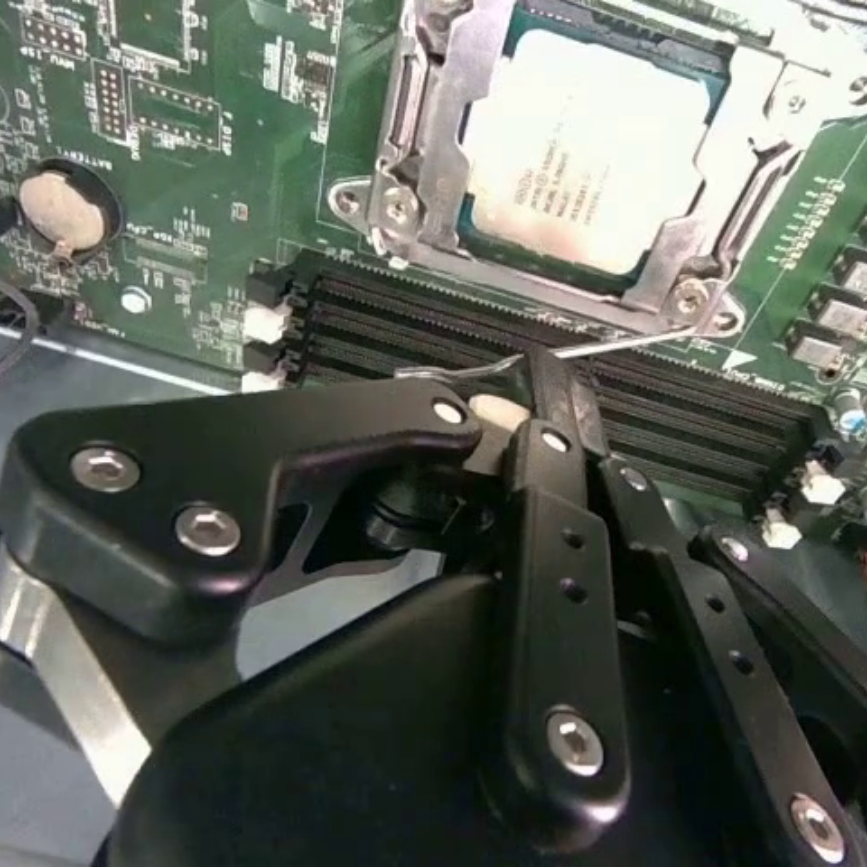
(1) Could you tell me whether the cpu would fit into a gap 2 centimetres wide? True or false?
Solution: false
(2) Distance of the cpu from the lens? (in cm) Roughly is fine.
Solution: about 15 centimetres
